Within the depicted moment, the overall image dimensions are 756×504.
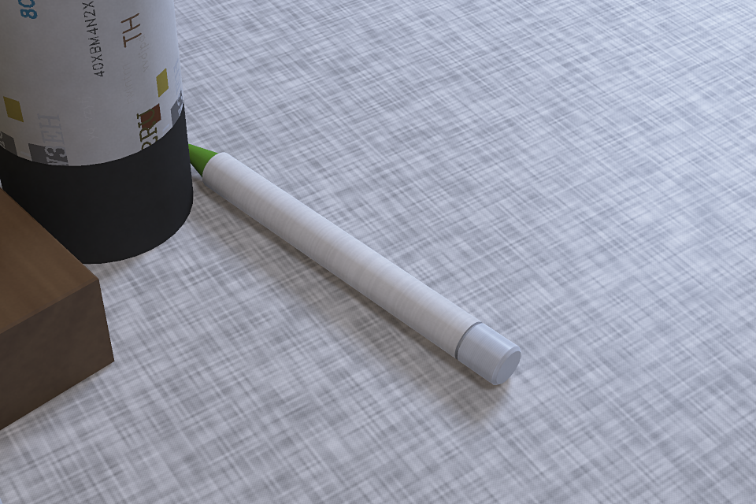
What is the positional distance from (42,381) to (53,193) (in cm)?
6.0

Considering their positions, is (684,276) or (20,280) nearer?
(20,280)

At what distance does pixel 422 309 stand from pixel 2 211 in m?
0.12

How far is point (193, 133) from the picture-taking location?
0.42 m

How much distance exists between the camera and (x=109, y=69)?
1.057 feet

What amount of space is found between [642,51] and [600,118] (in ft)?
0.16

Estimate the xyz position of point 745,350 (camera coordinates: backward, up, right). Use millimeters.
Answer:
(-350, -30, 110)

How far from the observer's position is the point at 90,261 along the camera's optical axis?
368 mm

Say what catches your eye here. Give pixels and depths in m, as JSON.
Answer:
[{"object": "marker", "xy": [360, 266], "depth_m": 0.354}]

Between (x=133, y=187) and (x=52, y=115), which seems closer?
(x=52, y=115)

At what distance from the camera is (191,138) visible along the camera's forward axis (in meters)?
0.41

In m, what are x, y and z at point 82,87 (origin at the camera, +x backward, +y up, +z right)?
(-0.323, 0.045, -0.081)

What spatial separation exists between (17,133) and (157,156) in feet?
0.14

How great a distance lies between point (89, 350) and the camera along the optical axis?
328 mm

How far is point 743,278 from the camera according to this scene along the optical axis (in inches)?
14.66

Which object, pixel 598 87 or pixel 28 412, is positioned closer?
pixel 28 412

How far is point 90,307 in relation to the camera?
1.047 feet

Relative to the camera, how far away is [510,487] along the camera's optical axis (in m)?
0.31
